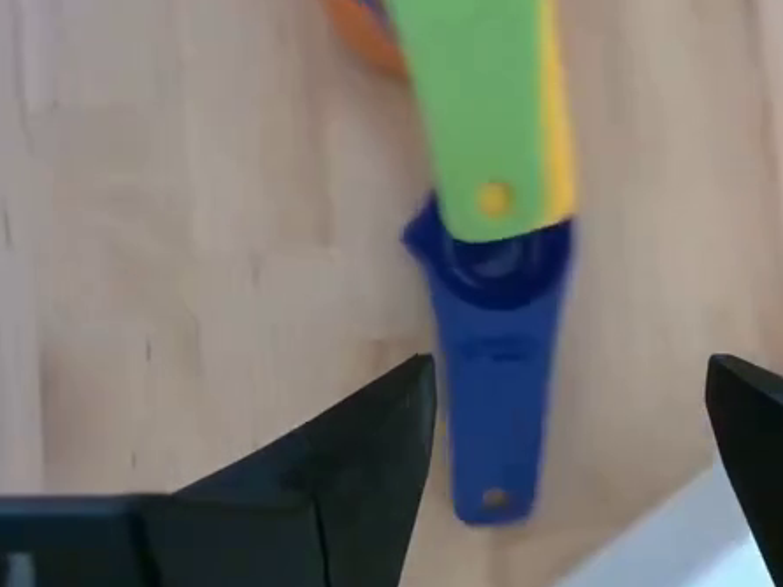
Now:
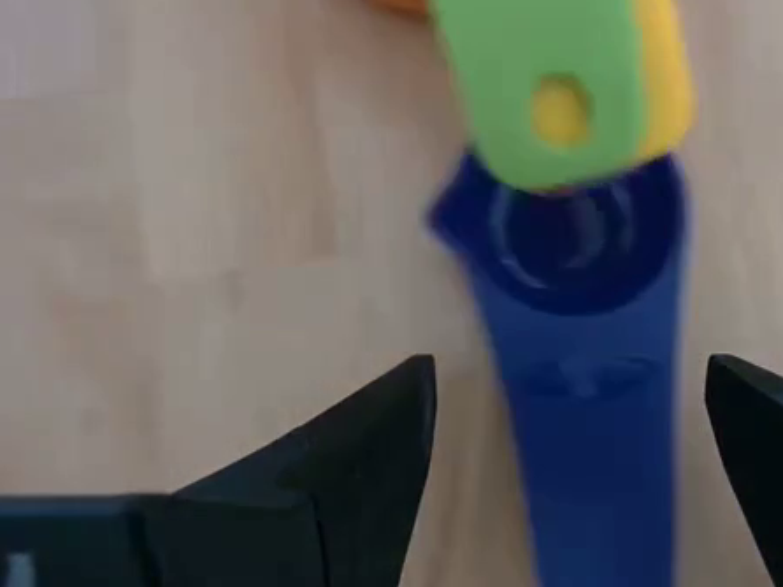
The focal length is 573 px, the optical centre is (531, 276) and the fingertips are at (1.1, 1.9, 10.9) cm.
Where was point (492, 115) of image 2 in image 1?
[453, 194]
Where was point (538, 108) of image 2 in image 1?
[481, 195]
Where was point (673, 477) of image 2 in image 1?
[545, 412]
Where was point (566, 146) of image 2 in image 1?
[496, 221]
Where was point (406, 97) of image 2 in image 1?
[388, 136]
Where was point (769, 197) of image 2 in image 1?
[633, 225]
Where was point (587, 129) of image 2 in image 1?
[509, 210]
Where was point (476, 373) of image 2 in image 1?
[423, 336]
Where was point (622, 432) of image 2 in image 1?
[516, 382]
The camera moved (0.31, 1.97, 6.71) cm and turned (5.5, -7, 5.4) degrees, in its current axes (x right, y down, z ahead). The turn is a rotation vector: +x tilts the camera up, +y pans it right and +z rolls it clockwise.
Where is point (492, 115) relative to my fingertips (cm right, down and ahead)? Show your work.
In image 1: (453, 194)
Lens distortion: small
With the camera's turn undone = (453, 194) rotated by (-5.5, 7, -5.4) degrees = (519, 254)
Parallax in y = 254 - 115 = 139 px
Pixels from centre = 254 - 276 = -22 px
Depth = (focal length × move down - pixels from centre × move ahead) / parallax = (573 × 1.97 - (-22) × 6.71) / 139 = (1128.81 - (-147.62)) / 139 = 1276.43 / 139 = 9.2 cm
Right of the camera = (x - centre x) × depth / focal length = (492 - 531) × 9.2 / 573 = -0.6 cm
Down from the camera = (y - centre y) × depth / focal length = (115 - 276) × 9.2 / 573 = -2.6 cm
Offset = (right, down, depth) - fingertips = (-0.6, -2.6, 9.2) - (1.1, 1.9, 10.9) = (-1.7, -4.5, -1.7) cm
If I closed now, would that point be between the fingertips? no
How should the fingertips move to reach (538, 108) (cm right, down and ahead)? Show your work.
In image 1: (481, 195)
Lens distortion: small
With the camera's turn undone = (481, 195) rotated by (-5.5, 7, -5.4) degrees = (546, 252)
Parallax in y = 252 - 108 = 144 px
Pixels from centre = 252 - 276 = -24 px
Depth = (focal length × move down - pixels from centre × move ahead) / parallax = (573 × 1.97 - (-24) × 6.71) / 144 = (1128.81 - (-161.04)) / 144 = 1289.85 / 144 = 9.0 cm
Right of the camera = (x - centre x) × depth / focal length = (538 - 531) × 9.0 / 573 = 0.1 cm
Down from the camera = (y - centre y) × depth / focal length = (108 - 276) × 9.0 / 573 = -2.6 cm
Offset = (right, down, depth) - fingertips = (0.1, -2.6, 9.0) - (1.1, 1.9, 10.9) = (-1.0, -4.5, -1.9) cm
If I closed now, would that point be between the fingertips? no
